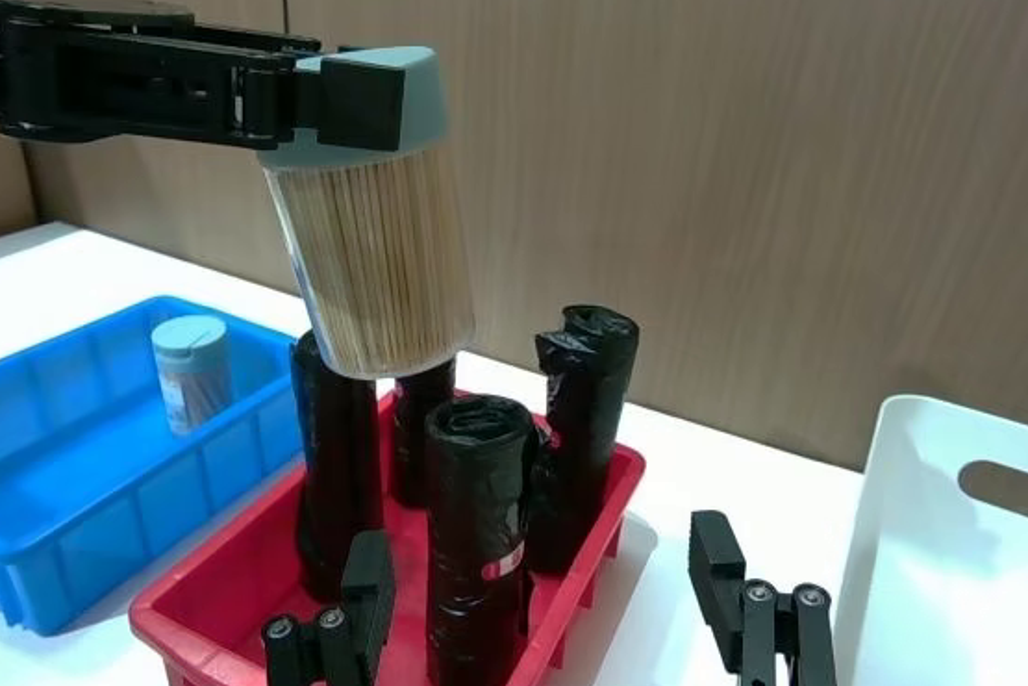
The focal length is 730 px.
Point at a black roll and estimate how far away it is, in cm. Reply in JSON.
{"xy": [480, 434], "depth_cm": 31.2}
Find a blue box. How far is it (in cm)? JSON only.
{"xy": [69, 484], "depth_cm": 48.4}
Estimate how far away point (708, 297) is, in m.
0.579
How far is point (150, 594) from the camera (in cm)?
32.8
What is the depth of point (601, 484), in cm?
43.4
